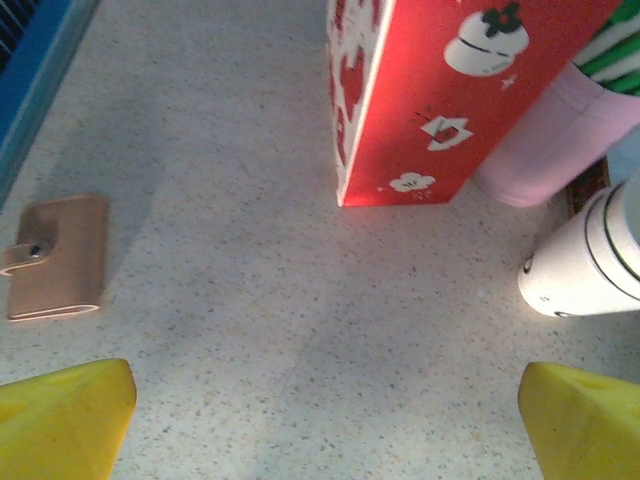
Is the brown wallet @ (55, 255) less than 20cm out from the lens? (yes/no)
no
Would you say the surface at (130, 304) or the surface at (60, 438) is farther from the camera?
the surface at (130, 304)
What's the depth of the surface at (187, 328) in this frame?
roughly 33.3cm
